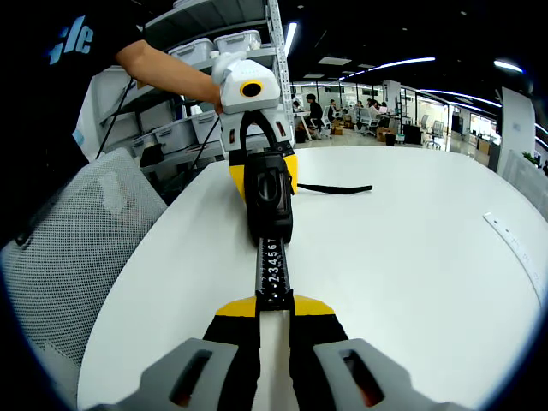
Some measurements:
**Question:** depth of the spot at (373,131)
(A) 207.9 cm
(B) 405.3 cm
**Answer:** (B)

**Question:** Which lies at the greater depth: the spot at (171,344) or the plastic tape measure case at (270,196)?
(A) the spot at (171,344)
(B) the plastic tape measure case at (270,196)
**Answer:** (B)

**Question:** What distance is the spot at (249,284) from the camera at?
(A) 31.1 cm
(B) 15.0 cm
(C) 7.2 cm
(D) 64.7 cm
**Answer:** (B)

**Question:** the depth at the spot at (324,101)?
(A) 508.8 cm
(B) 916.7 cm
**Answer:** (A)

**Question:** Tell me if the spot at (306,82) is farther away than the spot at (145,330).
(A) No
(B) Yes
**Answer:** (B)

